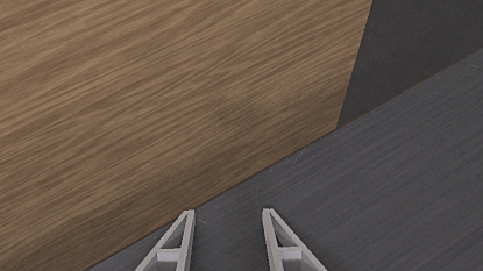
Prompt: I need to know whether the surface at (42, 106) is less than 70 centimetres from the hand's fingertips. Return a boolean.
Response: true

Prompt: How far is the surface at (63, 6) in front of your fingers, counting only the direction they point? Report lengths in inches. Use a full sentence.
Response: The fingertips would come level with the surface at (63, 6) after a forward move of 12.6 inches.

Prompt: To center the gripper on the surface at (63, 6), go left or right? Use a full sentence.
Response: To grasp the surface at (63, 6), the jaws have to slide left.

